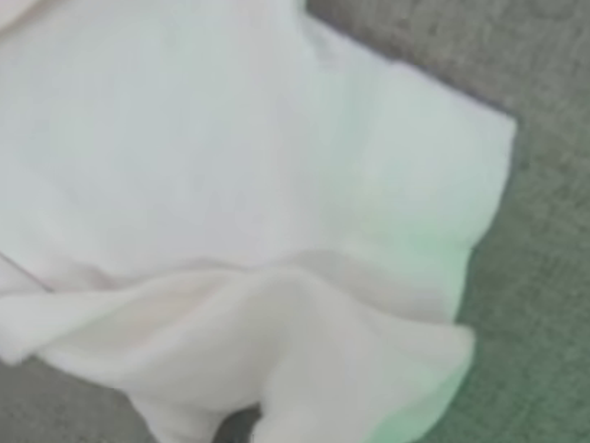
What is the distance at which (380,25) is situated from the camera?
104mm

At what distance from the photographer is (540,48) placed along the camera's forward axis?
9.7cm

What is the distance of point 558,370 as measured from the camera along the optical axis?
0.335ft

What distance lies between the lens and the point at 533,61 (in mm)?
98

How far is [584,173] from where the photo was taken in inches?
3.85

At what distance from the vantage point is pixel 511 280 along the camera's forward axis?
10.3 cm

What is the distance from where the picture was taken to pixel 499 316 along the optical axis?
4.11 inches

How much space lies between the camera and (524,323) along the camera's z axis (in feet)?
0.34

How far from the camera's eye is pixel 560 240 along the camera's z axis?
3.94 inches
